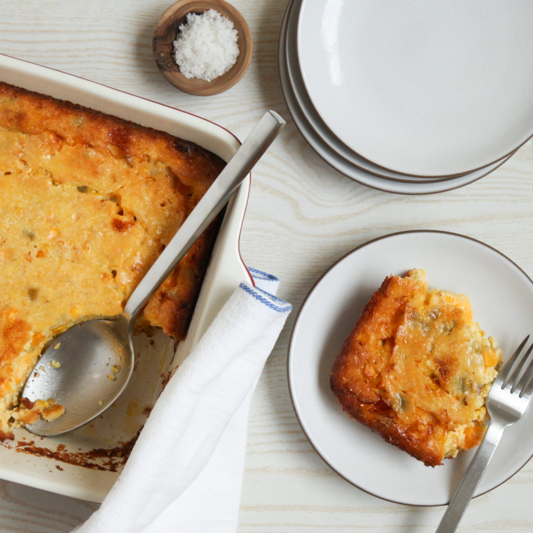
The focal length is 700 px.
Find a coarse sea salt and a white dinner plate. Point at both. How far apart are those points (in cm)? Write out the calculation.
Coarse sea salt: pixel (206, 46), depth: about 45.4 cm
White dinner plate: pixel (351, 168), depth: about 48.5 cm
Offset in the image plane: about 12.5 cm
Depth offset = 48.5 - 45.4 = 3.1 cm
Straight-line distance = sqrt(offset in the image plane^2 + depth offset^2) = sqrt(12.5^2 + 3.1^2) = 12.9 cm
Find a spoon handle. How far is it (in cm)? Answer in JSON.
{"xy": [207, 209], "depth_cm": 41.5}
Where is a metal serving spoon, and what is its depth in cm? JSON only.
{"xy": [112, 337], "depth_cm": 44.7}
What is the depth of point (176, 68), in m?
0.464
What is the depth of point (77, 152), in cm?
43.5
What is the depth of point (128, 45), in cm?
48.5
